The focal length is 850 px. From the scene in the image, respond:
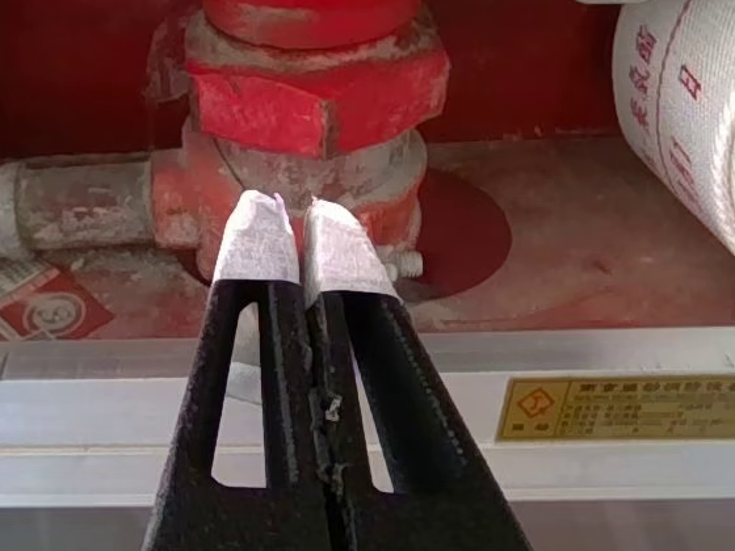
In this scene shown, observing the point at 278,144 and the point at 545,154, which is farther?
the point at 545,154

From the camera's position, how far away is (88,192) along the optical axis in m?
0.329

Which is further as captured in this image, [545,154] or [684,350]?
[545,154]

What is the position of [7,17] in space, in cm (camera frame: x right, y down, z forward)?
(-16.2, -11.7, 36.1)

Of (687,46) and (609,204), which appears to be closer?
(687,46)

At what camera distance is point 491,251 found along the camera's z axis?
14.22 inches

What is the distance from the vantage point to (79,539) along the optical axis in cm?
34.8

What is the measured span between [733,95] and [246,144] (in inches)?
5.93

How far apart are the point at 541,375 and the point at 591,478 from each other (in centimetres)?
6.1

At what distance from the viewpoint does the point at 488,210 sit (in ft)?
1.258

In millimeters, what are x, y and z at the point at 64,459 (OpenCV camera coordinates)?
(-115, 70, 311)

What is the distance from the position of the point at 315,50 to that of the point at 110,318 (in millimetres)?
134

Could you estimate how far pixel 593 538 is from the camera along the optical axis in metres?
0.368

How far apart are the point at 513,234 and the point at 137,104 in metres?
0.185

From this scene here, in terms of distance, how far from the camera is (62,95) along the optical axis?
388 millimetres

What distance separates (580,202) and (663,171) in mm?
51

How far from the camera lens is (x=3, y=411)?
293 millimetres

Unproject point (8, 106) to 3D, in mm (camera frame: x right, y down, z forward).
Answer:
(-172, -82, 387)

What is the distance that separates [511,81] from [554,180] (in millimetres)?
52

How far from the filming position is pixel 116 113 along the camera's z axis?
1.314ft

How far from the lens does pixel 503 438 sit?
319mm
